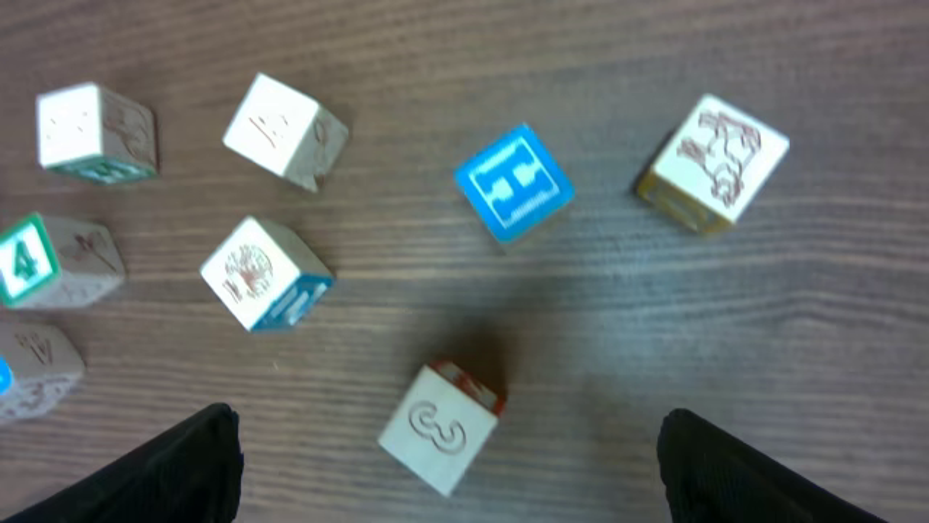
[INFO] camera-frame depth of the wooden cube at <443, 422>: 153 millimeters
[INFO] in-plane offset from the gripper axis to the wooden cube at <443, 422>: 6 millimeters to the left; 41 millimeters down
